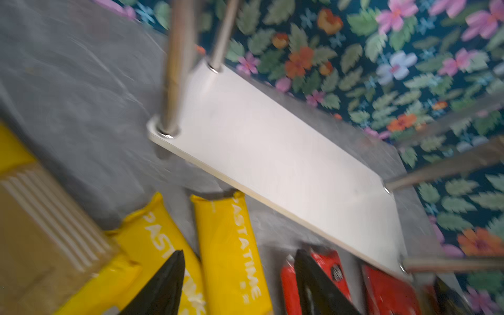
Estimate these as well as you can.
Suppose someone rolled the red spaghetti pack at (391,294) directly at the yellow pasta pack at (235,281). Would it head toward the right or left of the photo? Left.
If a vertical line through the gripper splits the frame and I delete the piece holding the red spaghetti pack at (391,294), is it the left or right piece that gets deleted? Right.
